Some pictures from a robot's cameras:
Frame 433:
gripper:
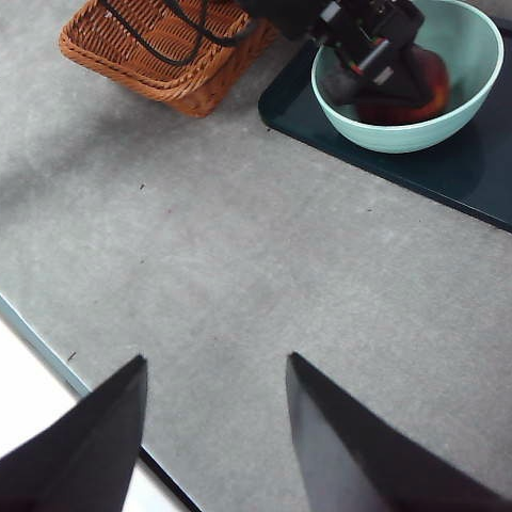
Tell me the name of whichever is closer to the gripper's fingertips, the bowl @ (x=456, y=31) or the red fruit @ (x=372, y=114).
the red fruit
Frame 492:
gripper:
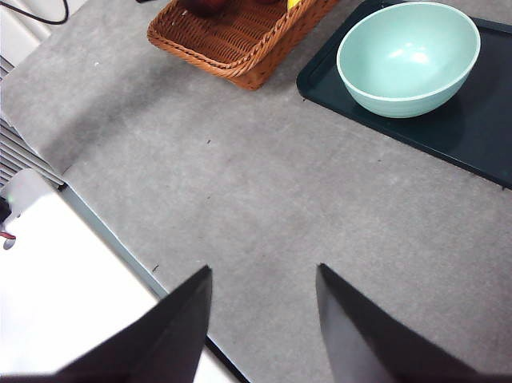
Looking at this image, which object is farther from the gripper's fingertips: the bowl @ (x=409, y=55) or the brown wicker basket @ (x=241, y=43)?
the brown wicker basket
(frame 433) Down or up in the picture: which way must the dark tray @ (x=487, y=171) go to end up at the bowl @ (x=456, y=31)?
up
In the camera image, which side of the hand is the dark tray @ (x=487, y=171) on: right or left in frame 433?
right
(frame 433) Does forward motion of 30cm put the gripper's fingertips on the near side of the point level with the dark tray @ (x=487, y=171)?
no
